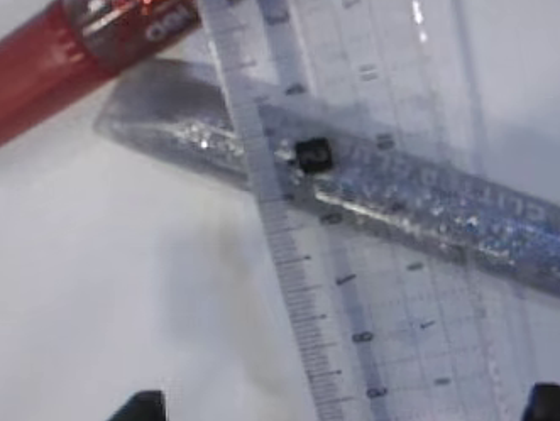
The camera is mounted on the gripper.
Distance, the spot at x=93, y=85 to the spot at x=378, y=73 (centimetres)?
About 4.4 centimetres apart.
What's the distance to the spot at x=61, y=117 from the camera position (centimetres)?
About 14.2 centimetres from the camera.
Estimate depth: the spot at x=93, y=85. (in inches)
The camera is 5.1 inches from the spot at x=93, y=85.
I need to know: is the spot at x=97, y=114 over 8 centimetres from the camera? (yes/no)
Yes
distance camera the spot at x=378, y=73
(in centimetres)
It's 13.1 centimetres away.
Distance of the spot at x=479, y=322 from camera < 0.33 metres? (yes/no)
Yes
